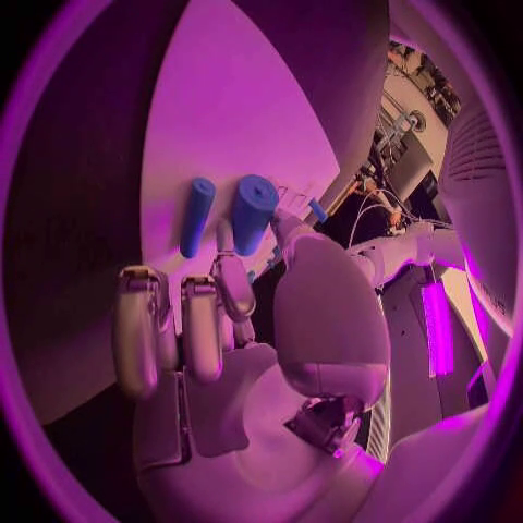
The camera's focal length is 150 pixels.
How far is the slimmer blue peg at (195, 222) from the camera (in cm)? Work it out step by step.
Real span ~ 4.9 cm
Edge pixels: (188, 259), (205, 179)
Apparent span = sqrt((205 - 188)**2 + (259 - 179)**2) = 82 px
Distance from the camera = focal length * real span / apparent span = 150 * 4.9 / 82 = 9.0 cm
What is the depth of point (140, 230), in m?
0.074
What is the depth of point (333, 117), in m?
0.125
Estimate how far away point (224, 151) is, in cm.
8.0
